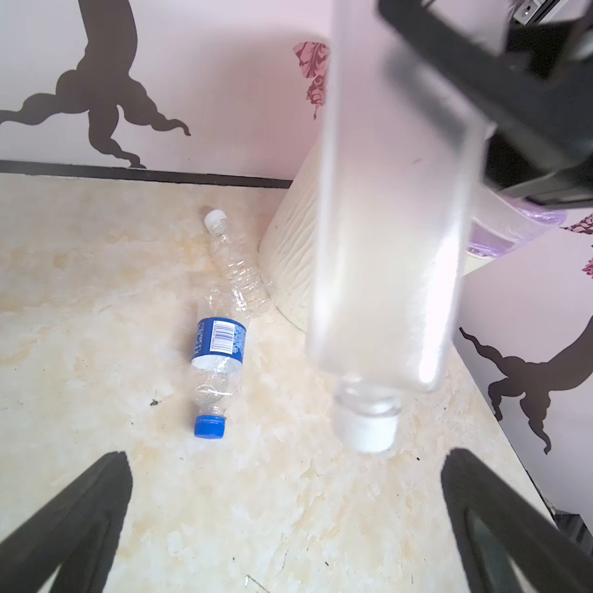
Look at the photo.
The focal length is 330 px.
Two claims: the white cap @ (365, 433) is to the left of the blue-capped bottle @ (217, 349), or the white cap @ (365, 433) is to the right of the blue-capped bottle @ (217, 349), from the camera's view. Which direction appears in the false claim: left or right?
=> left
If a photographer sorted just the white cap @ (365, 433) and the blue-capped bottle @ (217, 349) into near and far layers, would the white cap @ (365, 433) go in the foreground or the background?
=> the foreground
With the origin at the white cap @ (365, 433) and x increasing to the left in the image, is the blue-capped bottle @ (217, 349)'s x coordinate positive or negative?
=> positive
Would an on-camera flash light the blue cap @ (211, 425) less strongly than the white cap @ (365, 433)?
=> yes
